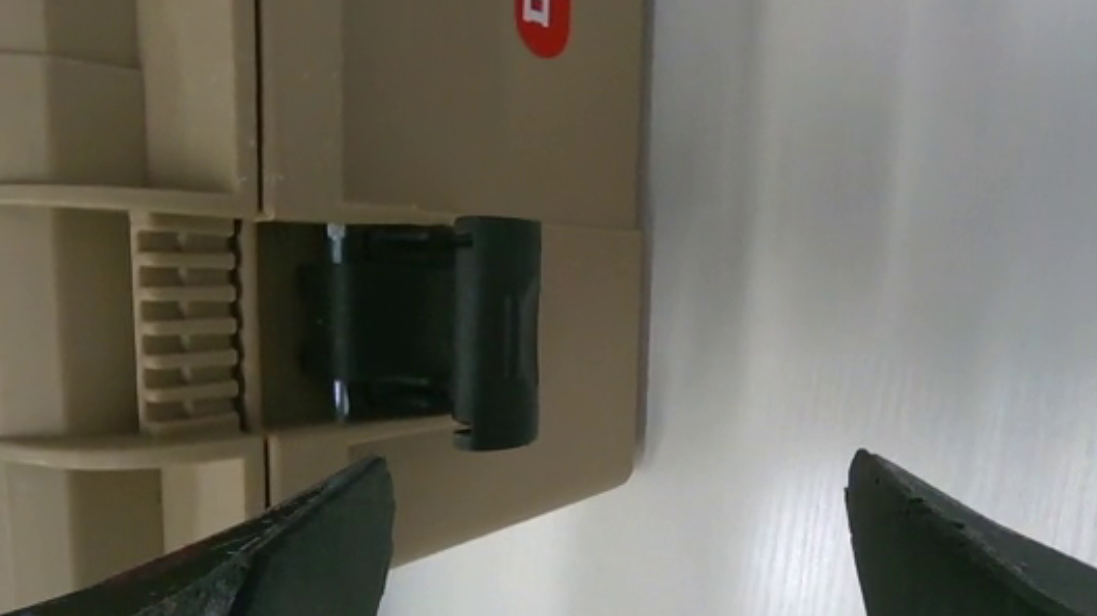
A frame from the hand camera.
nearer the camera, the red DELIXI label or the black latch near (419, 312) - The black latch
